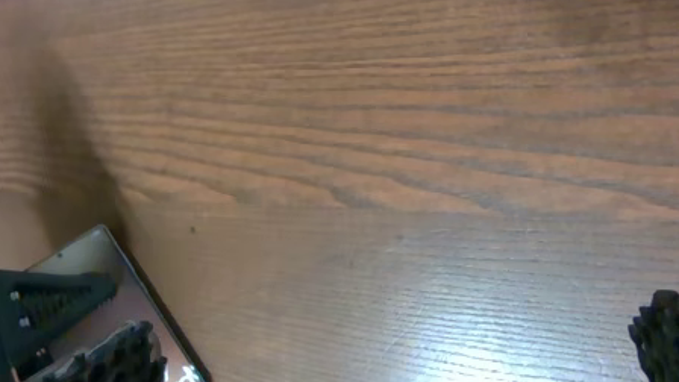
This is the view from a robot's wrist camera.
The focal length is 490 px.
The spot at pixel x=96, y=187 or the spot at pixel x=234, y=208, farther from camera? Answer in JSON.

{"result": "spot at pixel x=96, y=187"}

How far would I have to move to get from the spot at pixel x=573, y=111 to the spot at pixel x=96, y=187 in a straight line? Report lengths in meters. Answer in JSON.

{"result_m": 0.378}

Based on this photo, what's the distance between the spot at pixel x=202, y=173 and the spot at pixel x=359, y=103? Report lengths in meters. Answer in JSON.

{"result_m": 0.138}

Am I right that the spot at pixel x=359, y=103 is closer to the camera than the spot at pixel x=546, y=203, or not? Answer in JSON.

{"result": false}

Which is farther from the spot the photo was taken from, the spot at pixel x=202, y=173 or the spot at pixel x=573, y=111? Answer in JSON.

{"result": "spot at pixel x=202, y=173"}

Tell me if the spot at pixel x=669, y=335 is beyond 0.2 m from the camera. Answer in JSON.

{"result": false}

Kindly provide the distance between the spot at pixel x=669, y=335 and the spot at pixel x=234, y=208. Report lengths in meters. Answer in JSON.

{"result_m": 0.309}

